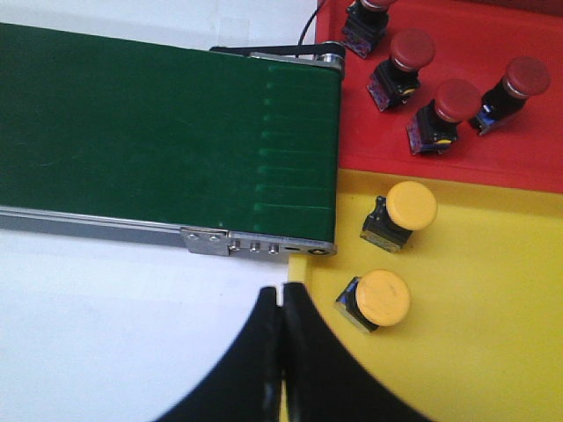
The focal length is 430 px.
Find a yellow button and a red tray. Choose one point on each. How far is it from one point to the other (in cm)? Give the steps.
Yellow button: at (411, 202), depth ≈ 31.9 cm
Red tray: at (478, 37), depth ≈ 47.4 cm
Difference across the image ≈ 21.5 cm
Depth difference = 47.4 - 31.9 = 15.5 cm
Distance = √(difference across the image² + depth difference²) = √(21.5² + 15.5²) = 26.5 cm
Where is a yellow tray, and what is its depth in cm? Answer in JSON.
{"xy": [473, 353], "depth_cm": 36.0}
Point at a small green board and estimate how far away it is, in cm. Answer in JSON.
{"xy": [143, 135], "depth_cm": 32.4}
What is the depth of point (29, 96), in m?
0.33
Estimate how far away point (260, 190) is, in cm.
31.9
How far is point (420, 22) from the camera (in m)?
0.47
